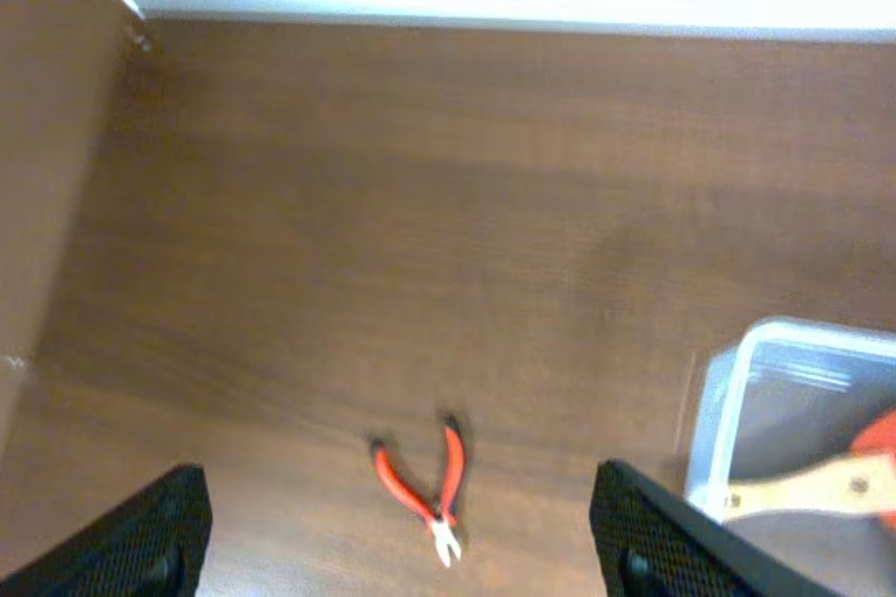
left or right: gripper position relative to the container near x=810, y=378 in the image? left
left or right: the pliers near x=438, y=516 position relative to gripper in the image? right
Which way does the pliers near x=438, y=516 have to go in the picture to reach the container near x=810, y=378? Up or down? up
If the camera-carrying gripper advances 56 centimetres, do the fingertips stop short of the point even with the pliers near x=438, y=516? no
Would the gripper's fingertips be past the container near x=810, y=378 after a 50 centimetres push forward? yes
